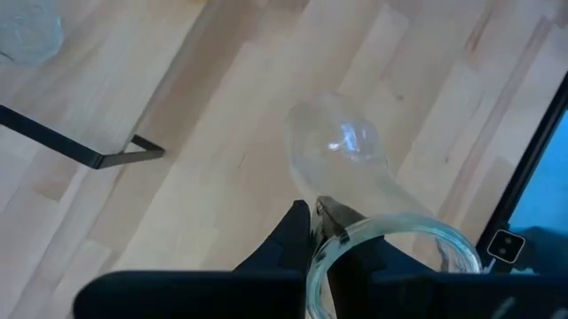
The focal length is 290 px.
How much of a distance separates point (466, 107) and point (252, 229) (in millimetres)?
373

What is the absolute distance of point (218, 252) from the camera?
1.258ft

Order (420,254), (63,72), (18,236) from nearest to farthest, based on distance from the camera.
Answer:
(63,72), (18,236), (420,254)

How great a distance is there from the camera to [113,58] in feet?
0.708

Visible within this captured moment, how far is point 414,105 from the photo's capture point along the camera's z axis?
42.5 centimetres

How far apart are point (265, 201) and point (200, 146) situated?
11.3 centimetres

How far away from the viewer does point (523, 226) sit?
462 mm

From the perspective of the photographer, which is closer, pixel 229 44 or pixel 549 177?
pixel 229 44

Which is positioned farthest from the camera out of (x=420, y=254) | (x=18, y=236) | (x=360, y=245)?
(x=420, y=254)

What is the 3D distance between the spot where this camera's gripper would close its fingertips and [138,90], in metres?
0.182

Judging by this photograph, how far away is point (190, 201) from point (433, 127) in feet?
1.207

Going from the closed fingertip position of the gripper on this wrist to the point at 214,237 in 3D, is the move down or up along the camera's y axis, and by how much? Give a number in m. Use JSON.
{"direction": "down", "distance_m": 0.081}

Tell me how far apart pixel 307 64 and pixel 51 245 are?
39.5cm

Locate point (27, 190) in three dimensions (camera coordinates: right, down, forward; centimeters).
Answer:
(-30.7, 3.3, 33.7)

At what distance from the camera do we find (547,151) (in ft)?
1.540

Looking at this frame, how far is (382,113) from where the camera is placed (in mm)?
416

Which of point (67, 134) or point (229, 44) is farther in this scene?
point (229, 44)

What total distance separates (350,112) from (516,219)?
13.07 inches

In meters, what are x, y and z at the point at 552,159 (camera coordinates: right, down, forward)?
(0.441, -0.006, 0.471)

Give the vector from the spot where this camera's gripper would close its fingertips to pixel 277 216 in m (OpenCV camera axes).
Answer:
(-0.023, 0.056, 0.286)

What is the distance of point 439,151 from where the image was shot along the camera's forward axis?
0.437 meters

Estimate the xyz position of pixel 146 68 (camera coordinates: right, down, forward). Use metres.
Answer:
(-0.108, -0.073, 0.221)

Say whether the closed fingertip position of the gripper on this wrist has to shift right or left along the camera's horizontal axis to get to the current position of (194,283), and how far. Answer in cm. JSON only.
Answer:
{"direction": "left", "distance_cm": 2.1}

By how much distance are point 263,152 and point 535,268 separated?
47.3cm

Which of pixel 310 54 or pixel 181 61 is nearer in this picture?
pixel 181 61

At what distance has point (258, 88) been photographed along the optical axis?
0.381 meters

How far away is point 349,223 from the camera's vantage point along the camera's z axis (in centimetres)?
8.3
